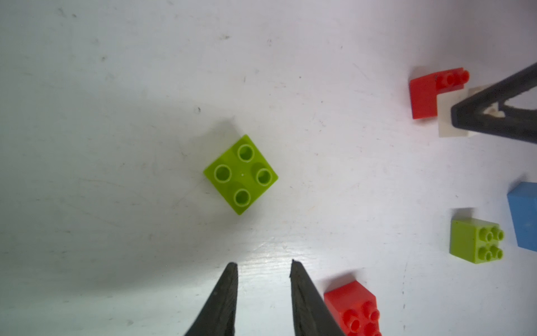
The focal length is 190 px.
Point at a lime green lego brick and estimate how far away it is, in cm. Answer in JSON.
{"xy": [241, 175], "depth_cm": 10.6}
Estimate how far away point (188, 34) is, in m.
0.11
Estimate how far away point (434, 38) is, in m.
0.17
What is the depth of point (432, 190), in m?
0.17
